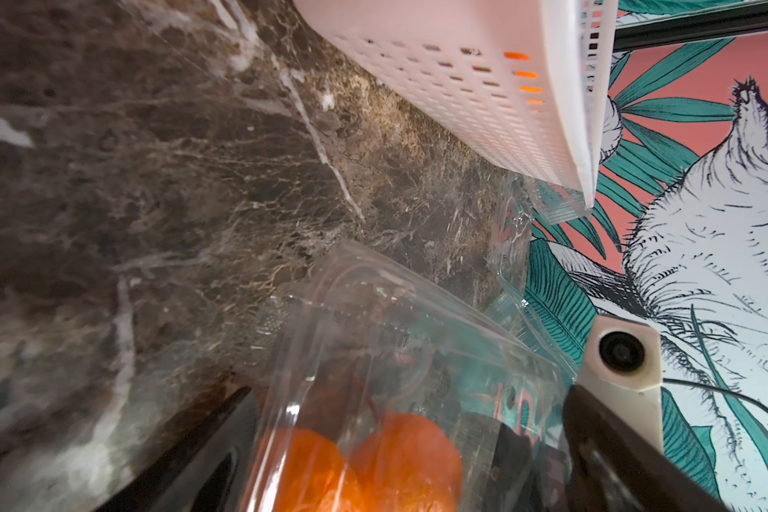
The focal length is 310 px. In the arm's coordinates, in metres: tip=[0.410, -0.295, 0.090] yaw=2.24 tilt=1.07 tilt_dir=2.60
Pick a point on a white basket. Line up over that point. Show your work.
White basket: pixel (470, 30)
Going straight down, the gripper lands at: (263, 341)
Offset right in the image ≈ 0.010 m
Offset up in the image ≈ 0.099 m
Image right, in the arm's axes = (cos(yaw), sin(yaw)) = (cos(2.24), sin(2.24)) = (-0.620, 0.784)
Image up, in the arm's axes = (-sin(yaw), cos(yaw)) = (-0.784, -0.620)
Move = offset right × image right + offset up × image up = 0.010 × (-0.620, 0.784) + 0.099 × (-0.784, -0.620) = (-0.084, -0.054) m
New position = tip + move = (0.410, -0.295) + (-0.084, -0.054) = (0.326, -0.349) m
Distance to move = √((-0.084)² + (-0.054)²) = 0.100 m
Lined up already (within 0.02 m)? 0.100 ≥ 0.02, so no
